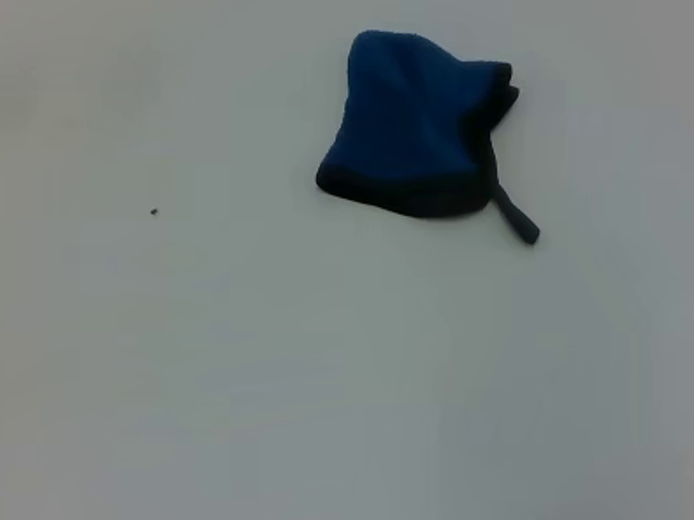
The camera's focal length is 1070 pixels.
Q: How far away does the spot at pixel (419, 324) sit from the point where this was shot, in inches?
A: The camera is 21.6 inches from the spot at pixel (419, 324).
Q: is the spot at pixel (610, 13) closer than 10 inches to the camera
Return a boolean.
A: False
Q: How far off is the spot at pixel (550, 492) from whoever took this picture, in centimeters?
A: 49.1 centimeters from the camera.
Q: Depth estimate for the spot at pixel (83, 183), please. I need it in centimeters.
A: I'd estimate 61.6 centimeters.
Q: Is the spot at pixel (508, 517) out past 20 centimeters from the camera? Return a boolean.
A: True
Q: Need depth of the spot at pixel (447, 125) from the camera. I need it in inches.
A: Close to 23.9 inches.
